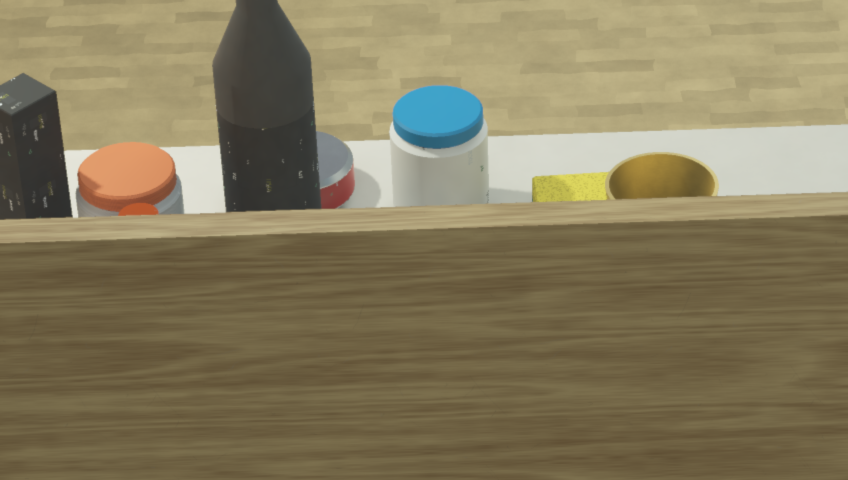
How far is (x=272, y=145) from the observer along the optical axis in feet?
7.320

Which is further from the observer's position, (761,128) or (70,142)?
(70,142)

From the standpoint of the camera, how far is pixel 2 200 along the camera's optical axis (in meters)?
2.238

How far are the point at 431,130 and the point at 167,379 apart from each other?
80.0 centimetres

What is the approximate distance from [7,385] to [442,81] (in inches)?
95.96

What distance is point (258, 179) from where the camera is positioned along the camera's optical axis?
2.250 m

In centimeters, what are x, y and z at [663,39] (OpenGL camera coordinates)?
(33.0, 27.6, -400.1)

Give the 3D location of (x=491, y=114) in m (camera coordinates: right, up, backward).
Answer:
(0.090, 0.167, -3.868)

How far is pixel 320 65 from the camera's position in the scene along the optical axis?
3.978 m

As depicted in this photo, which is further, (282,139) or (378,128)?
(378,128)

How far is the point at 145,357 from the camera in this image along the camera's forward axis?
4.981ft

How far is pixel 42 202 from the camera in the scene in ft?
7.321

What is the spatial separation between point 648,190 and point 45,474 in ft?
2.684

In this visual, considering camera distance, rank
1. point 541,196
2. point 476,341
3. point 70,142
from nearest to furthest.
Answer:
point 476,341
point 541,196
point 70,142

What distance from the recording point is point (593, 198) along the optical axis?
234.7 cm

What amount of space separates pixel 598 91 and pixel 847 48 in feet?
1.164

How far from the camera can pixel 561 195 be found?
2.352 meters
